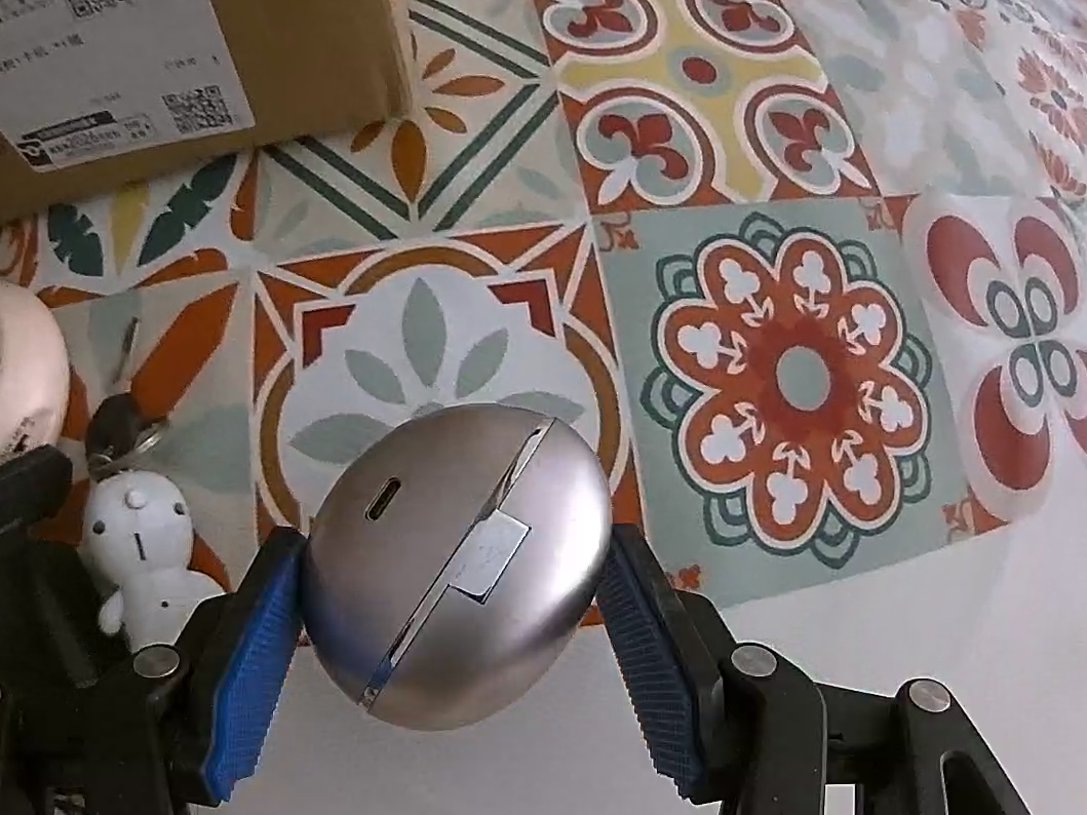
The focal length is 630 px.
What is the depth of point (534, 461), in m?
0.105
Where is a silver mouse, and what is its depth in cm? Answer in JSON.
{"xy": [457, 547], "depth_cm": 9.7}
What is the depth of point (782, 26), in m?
0.173
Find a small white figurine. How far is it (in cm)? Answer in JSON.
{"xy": [138, 529], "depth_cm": 12.2}
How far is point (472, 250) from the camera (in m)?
0.159
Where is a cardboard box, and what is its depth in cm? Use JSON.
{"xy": [30, 46], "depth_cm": 11.2}
